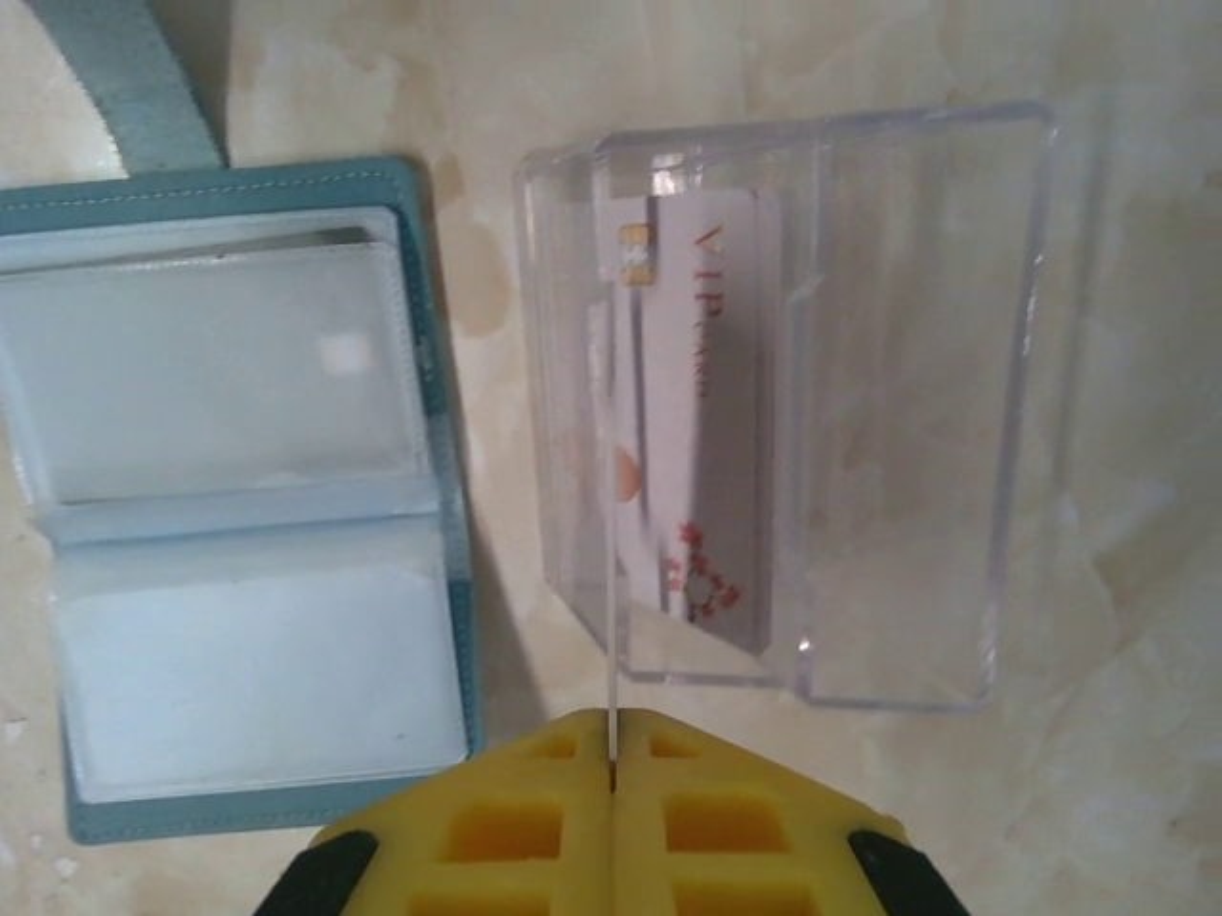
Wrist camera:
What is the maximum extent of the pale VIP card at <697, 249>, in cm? Roughly 8.6 centimetres.
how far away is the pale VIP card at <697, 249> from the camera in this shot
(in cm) Roughly 13.2 centimetres.
